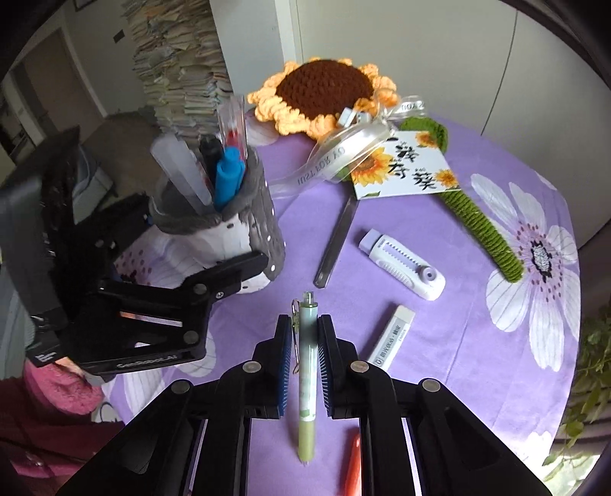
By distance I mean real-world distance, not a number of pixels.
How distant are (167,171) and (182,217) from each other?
39mm

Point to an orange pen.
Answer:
(353, 462)

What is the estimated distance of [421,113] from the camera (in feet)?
0.735

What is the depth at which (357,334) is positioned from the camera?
0.169 m

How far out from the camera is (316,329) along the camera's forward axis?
122mm

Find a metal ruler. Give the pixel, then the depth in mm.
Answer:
(336, 244), 201 mm

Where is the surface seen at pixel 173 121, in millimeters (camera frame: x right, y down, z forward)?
(-789, -851, 1088)

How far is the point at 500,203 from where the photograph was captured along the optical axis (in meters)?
0.214

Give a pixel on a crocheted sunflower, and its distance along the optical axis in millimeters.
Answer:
(325, 92), 230 millimeters

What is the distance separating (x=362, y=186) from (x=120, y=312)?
210mm

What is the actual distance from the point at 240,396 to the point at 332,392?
0.031m

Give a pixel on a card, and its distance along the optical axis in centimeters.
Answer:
(405, 172), 20.3 centimeters

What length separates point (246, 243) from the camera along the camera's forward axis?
5.25 inches

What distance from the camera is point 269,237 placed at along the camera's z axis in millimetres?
152

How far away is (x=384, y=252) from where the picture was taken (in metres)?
0.182

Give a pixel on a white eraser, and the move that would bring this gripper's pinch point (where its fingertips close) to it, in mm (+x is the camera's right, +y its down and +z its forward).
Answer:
[391,338], offset (63, 20, 27)

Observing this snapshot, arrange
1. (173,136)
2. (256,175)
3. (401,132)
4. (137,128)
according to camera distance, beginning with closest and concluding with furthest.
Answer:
(173,136) → (256,175) → (401,132) → (137,128)

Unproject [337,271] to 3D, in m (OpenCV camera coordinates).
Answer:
(0.028, 0.008, 0.194)

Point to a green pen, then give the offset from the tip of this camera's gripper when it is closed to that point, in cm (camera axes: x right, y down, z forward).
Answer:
(307, 366), offset (0.1, 2.4, -0.4)

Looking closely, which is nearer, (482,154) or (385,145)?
(385,145)

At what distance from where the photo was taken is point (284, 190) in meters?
0.237

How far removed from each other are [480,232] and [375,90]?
22.7 centimetres

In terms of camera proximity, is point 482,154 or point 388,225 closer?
point 388,225
